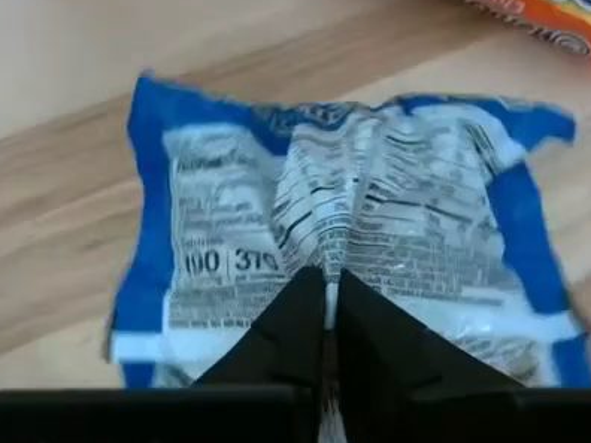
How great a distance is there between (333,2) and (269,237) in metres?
0.119

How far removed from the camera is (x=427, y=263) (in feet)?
0.413

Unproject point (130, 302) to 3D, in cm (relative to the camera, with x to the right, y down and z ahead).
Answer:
(-4.5, 2.2, 13.0)

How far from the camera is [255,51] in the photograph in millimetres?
189

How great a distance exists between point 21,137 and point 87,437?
175 mm

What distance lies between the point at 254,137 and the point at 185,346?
0.195 feet

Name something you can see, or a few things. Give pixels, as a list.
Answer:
- blue noodle packet (349, 233)

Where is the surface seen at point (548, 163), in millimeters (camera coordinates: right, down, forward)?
(100, -23, 192)

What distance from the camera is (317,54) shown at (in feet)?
0.624

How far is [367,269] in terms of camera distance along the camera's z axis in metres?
0.121

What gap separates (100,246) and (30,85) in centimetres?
7.0

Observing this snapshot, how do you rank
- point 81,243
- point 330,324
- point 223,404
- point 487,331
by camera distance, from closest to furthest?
1. point 223,404
2. point 330,324
3. point 487,331
4. point 81,243

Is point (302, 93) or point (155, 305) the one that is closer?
point (155, 305)

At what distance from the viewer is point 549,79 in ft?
0.646

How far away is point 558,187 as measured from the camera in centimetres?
19.1

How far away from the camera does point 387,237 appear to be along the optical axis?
12.5 cm

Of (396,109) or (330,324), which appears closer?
(330,324)

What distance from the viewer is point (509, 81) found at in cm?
19.5
